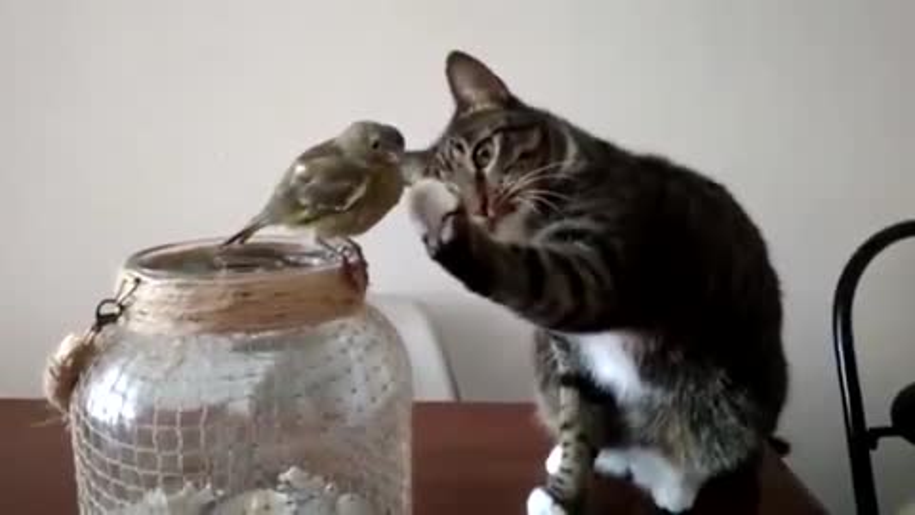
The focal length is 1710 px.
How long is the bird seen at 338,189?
13.0 centimeters

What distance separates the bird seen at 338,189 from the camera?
105.9 centimeters

